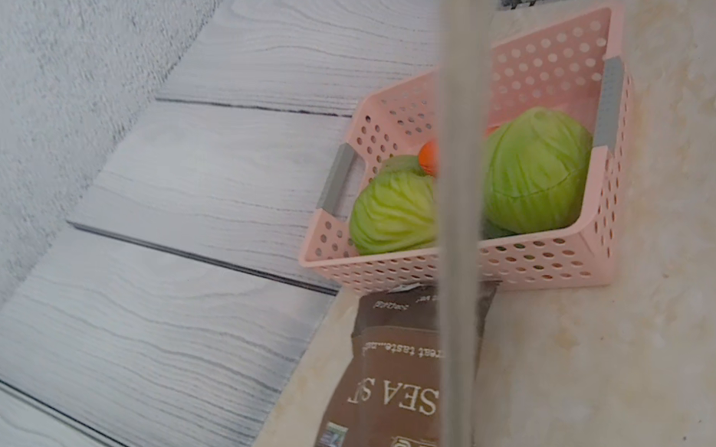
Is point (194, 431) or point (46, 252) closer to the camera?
point (194, 431)

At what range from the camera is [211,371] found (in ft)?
1.672

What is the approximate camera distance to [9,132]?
2.082ft

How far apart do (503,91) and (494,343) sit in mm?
224

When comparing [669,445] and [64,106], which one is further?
[64,106]

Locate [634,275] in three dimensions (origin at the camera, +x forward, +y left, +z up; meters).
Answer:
(0.341, -0.197, -0.035)

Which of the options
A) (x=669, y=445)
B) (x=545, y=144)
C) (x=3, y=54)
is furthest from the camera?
(x=3, y=54)

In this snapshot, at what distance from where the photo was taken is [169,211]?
0.595 m

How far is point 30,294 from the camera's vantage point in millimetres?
647

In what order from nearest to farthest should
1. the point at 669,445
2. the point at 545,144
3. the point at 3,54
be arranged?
the point at 669,445 → the point at 545,144 → the point at 3,54

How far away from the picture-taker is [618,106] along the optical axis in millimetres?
332

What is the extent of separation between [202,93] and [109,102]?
131 millimetres

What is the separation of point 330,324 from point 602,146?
0.964 feet

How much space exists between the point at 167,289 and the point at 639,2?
21.37 inches

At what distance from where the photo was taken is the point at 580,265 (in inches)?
13.01

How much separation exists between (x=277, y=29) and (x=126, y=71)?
214 mm

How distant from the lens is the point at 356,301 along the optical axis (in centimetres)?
48.6

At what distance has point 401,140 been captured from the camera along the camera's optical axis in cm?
55.2

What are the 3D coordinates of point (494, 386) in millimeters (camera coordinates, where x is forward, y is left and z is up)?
(367, -103, -114)

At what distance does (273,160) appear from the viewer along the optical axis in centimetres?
56.4

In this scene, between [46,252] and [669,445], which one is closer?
[669,445]

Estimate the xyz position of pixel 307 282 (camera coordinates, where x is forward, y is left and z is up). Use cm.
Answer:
(51.6, 4.6, -5.6)

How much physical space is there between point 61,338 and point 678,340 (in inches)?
23.01
